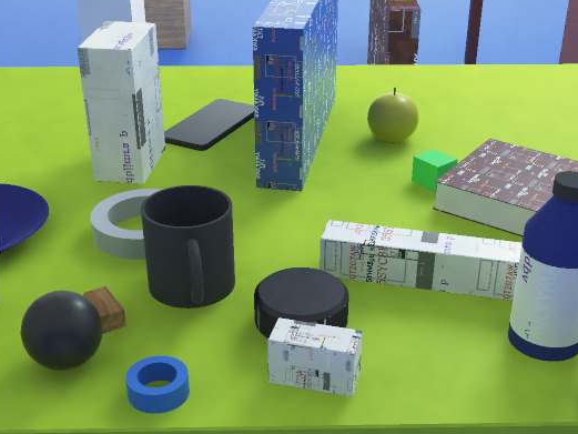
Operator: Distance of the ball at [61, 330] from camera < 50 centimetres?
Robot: No
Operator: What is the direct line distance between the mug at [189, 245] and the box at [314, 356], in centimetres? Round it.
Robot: 16
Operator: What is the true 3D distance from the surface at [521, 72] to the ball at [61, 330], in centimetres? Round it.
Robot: 92
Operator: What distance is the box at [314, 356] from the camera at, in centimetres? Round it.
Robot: 71
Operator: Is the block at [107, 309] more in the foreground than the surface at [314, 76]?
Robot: Yes
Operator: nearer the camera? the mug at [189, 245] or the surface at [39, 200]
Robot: mug at [189, 245]
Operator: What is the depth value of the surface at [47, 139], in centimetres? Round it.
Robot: 117
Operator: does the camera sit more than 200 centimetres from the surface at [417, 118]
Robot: No
